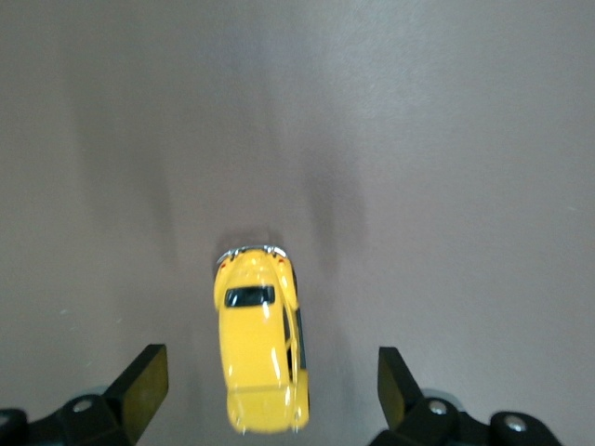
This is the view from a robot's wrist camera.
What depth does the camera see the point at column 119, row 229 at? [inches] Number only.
8.6
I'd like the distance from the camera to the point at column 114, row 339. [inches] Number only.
8.8
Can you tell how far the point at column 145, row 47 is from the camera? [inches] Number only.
8.2
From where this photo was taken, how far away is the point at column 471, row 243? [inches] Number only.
8.2
